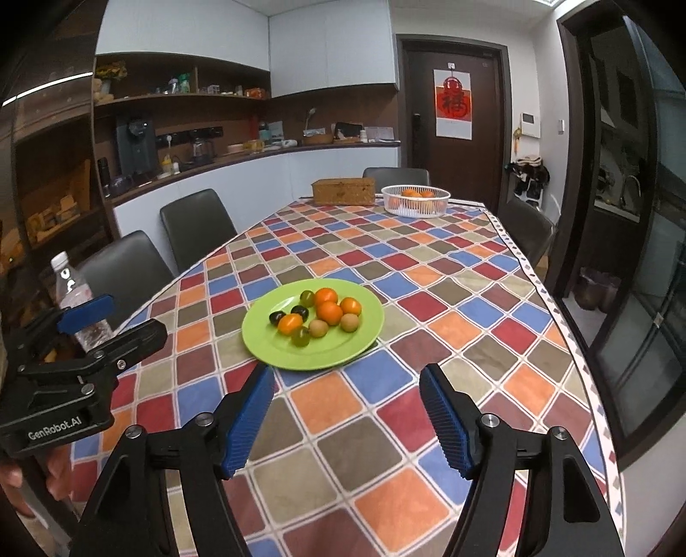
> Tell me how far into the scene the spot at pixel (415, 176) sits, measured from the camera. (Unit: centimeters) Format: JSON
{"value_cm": 127.2}
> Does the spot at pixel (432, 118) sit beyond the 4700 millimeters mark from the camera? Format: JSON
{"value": false}
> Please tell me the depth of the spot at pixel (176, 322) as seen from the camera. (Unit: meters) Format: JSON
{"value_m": 0.436}
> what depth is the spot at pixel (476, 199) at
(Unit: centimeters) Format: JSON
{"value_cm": 218.1}
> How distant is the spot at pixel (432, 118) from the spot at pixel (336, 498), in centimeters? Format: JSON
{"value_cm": 257.8}
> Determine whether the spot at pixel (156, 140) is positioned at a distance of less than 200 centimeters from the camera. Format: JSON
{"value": true}
